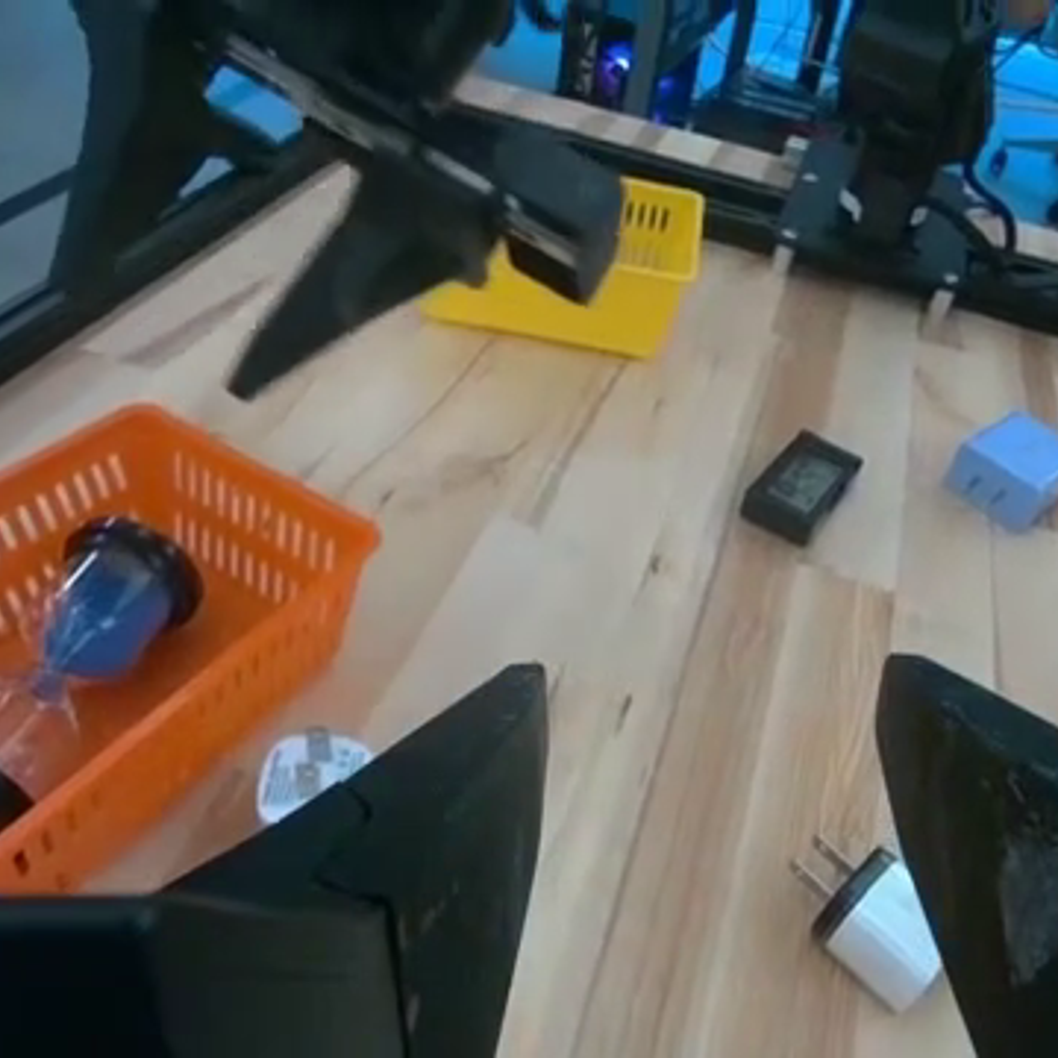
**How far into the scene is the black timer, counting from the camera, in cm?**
42.8 centimeters

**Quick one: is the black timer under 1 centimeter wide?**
no

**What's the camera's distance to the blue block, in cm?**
46.0 centimeters

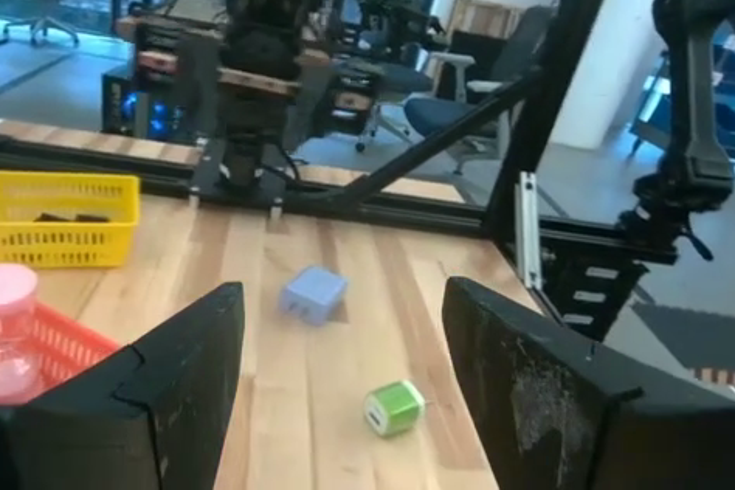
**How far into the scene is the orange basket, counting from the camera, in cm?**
34.6 centimeters

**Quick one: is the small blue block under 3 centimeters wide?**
no

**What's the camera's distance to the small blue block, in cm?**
47.8 centimeters

